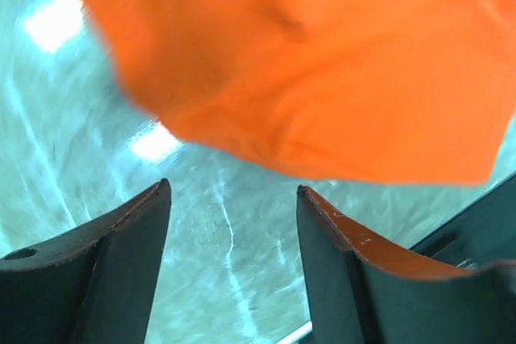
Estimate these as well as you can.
> How deep is the cloth near (321, 49) relative to the fingertips, in the gripper's pointing direction?
0.125 m
> Is the cloth near (321, 49) left or right of the robot hand?
Right
